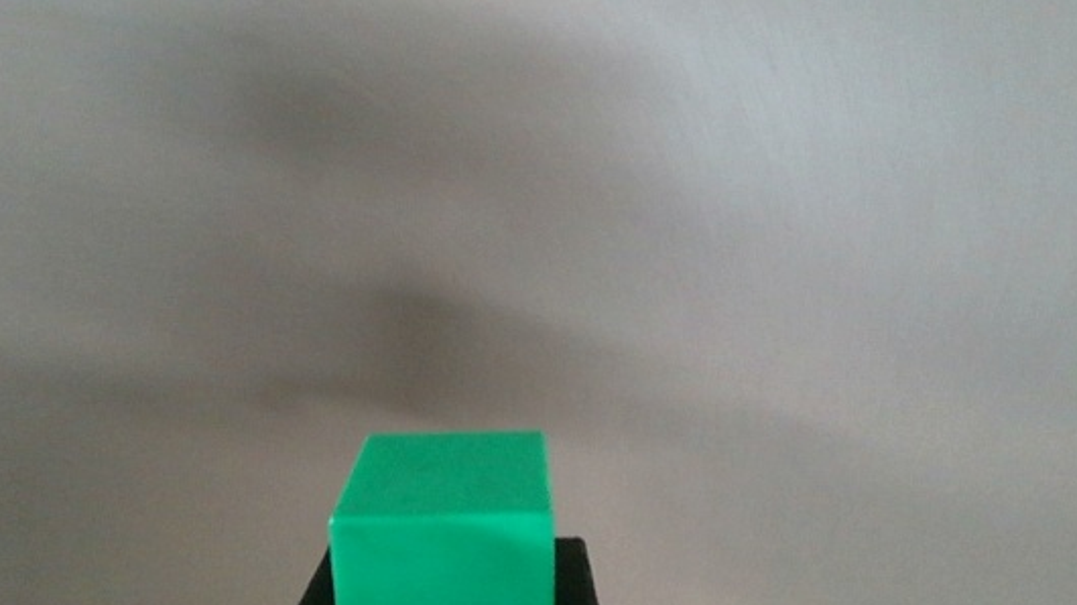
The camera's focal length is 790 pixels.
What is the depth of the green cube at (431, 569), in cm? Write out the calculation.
Actual span ~ 3.5 cm
Edge pixels: (334, 571), (554, 567)
Span in pixels = sqrt((554 - 334)**2 + (571 - 567)**2) = 220 px
Depth = focal length * actual span / span in pixels = 790 * 3.5 / 220 = 12.6 cm
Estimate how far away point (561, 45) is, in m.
0.215
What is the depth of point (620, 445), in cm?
24.6
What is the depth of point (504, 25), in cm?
21.5
